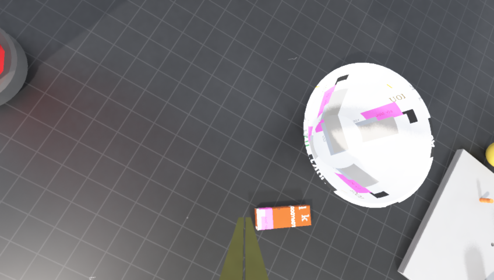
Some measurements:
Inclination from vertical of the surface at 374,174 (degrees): 31
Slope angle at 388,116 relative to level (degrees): 60
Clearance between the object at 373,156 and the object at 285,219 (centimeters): 4
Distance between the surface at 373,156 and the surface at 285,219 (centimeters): 13
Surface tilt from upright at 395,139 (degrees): 30
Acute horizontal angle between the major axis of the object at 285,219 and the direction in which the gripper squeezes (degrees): 3
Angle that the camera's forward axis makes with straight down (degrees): 14
